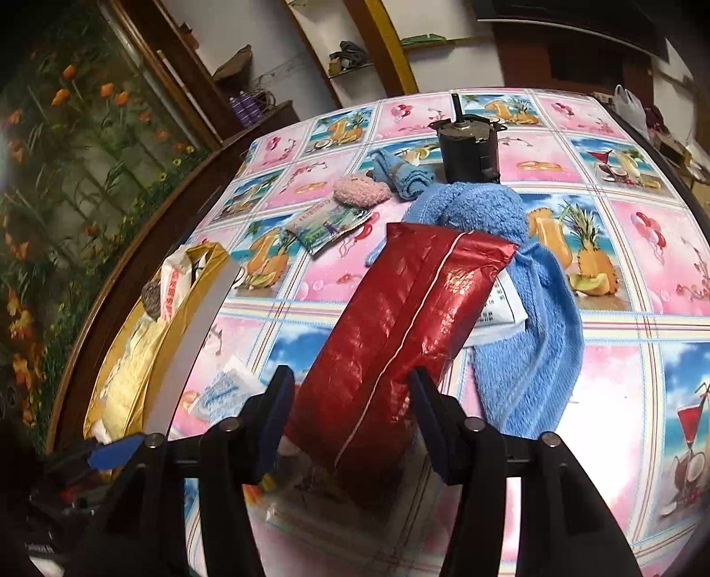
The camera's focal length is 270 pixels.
Prompt: Please compare the point at <183, 320> and the blue towel at <527, 301> and say which is nearer to the camera.
Response: The blue towel at <527, 301>

Prompt: Can you tell me whether the red foil pouch at <400, 329> or the dark metal motor at <468, 147> is closer to the camera?
Response: The red foil pouch

Prompt: Length of the straight line joining the point at <401, 293> and the point at <393, 208> (millimeters)?
Response: About 144 millimetres

Prompt: what is distance of the point at <356, 122> to the camera
I need it in millimeters.
Response: About 419 millimetres

Prompt: How far does the point at <393, 208> lie from the point of view of this shot (millimeters)?
Response: About 252 millimetres

